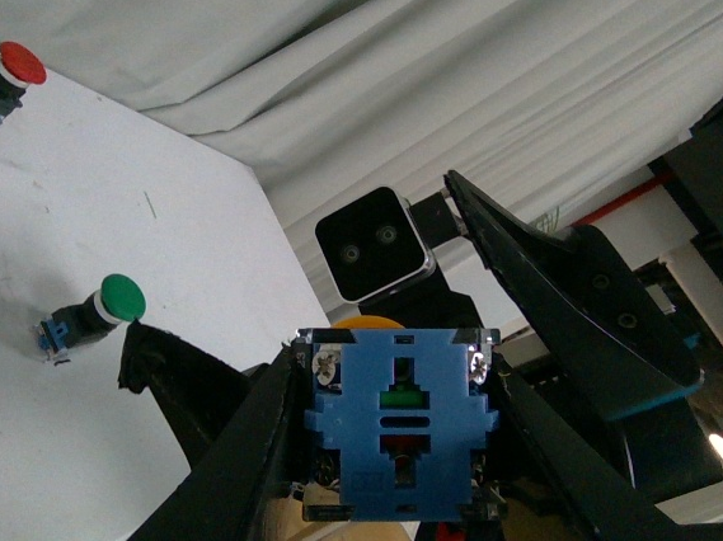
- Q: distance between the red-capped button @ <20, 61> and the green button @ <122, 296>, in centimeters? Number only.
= 20.9
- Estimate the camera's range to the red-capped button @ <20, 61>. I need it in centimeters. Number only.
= 39.5
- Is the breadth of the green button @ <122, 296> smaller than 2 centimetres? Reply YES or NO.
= NO
